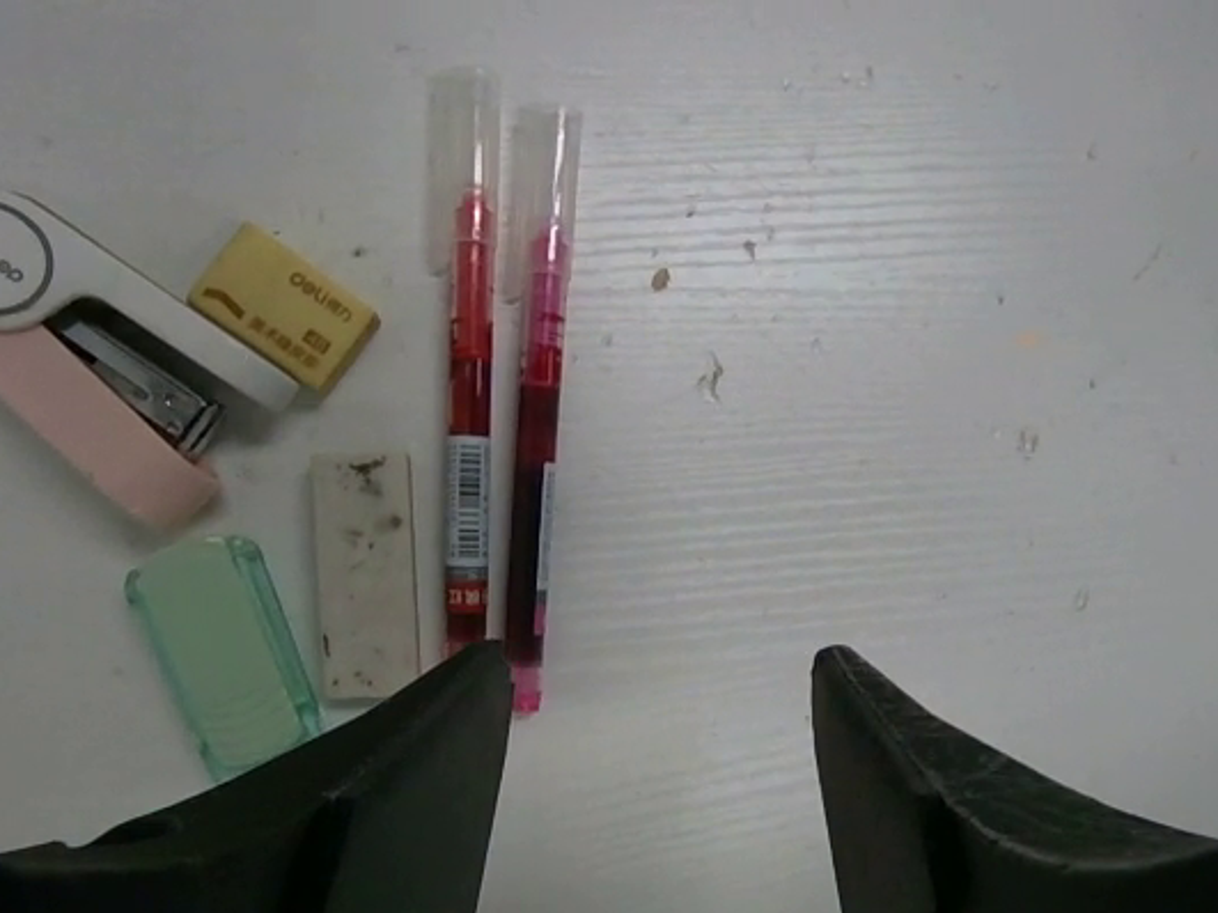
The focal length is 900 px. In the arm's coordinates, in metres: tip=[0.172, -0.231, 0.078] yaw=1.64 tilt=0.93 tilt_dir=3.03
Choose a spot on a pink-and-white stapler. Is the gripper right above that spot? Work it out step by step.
Pink-and-white stapler: pixel (118, 372)
Where the gripper would land: (601, 635)
Offset right in the image ≈ -0.098 m
Offset up in the image ≈ 0.056 m
Image right, in the arm's axes = (cos(yaw), sin(yaw)) = (cos(1.64), sin(1.64)) = (-0.069, 0.998)
Image up, in the arm's axes = (-sin(yaw), cos(yaw)) = (-0.998, -0.069)
Move = offset right × image right + offset up × image up = -0.098 × (-0.069, 0.998) + 0.056 × (-0.998, -0.069) = (-0.049, -0.102) m
New position = tip + move = (0.172, -0.231) + (-0.049, -0.102) = (0.123, -0.333) m
Distance to move = √((-0.049)² + (-0.102)²) = 0.113 m
Lined up (within 0.02 m)? 0.113 ≥ 0.02, so no
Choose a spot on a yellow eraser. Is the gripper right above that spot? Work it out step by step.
Yellow eraser: pixel (260, 287)
Where the gripper would land: (601, 635)
Offset right in the image ≈ -0.074 m
Offset up in the image ≈ 0.076 m
Image right, in the arm's axes = (cos(yaw), sin(yaw)) = (cos(1.64), sin(1.64)) = (-0.069, 0.998)
Image up, in the arm's axes = (-sin(yaw), cos(yaw)) = (-0.998, -0.069)
Move = offset right × image right + offset up × image up = -0.074 × (-0.069, 0.998) + 0.076 × (-0.998, -0.069) = (-0.071, -0.079) m
New position = tip + move = (0.172, -0.231) + (-0.071, -0.079) = (0.101, -0.310) m
Distance to move = √((-0.071)² + (-0.079)²) = 0.106 m
Lined up (within 0.02 m)? 0.106 ≥ 0.02, so no
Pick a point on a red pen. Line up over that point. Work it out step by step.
Red pen: pixel (544, 154)
Where the gripper would land: (601, 635)
Offset right in the image ≈ -0.013 m
Offset up in the image ≈ 0.115 m
Image right, in the arm's axes = (cos(yaw), sin(yaw)) = (cos(1.64), sin(1.64)) = (-0.069, 0.998)
Image up, in the arm's axes = (-sin(yaw), cos(yaw)) = (-0.998, -0.069)
Move = offset right × image right + offset up × image up = -0.013 × (-0.069, 0.998) + 0.115 × (-0.998, -0.069) = (-0.114, -0.021) m
New position = tip + move = (0.172, -0.231) + (-0.114, -0.021) = (0.058, -0.252) m
Distance to move = √((-0.114)² + (-0.021)²) = 0.116 m
Lined up before moving (within 0.02 m)? 0.116 ≥ 0.02, so no
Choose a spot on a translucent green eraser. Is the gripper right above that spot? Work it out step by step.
Translucent green eraser: pixel (205, 597)
Where the gripper would land: (601, 635)
Offset right in the image ≈ -0.085 m
Offset up in the image ≈ 0.011 m
Image right, in the arm's axes = (cos(yaw), sin(yaw)) = (cos(1.64), sin(1.64)) = (-0.069, 0.998)
Image up, in the arm's axes = (-sin(yaw), cos(yaw)) = (-0.998, -0.069)
Move = offset right × image right + offset up × image up = -0.085 × (-0.069, 0.998) + 0.011 × (-0.998, -0.069) = (-0.005, -0.086) m
New position = tip + move = (0.172, -0.231) + (-0.005, -0.086) = (0.167, -0.317) m
Distance to move = √((-0.005)² + (-0.086)²) = 0.086 m
Lined up (within 0.02 m)? 0.086 ≥ 0.02, so no
